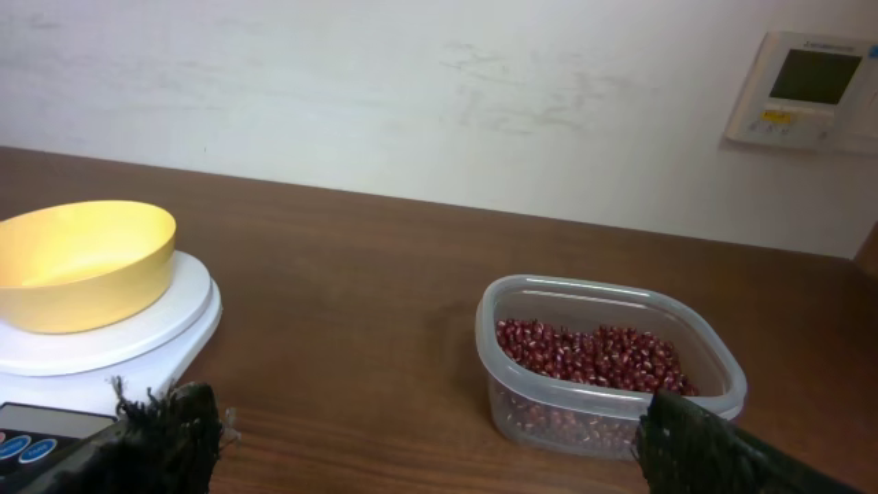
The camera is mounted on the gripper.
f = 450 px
### Where would you grab the scale at x=59, y=368, its right or left side, to pull it out toward the nearest side edge of the image?
A. right B. left
B.

### Is the bowl at x=87, y=251 closer to the image's left edge than to its right edge?
A. no B. yes
B.

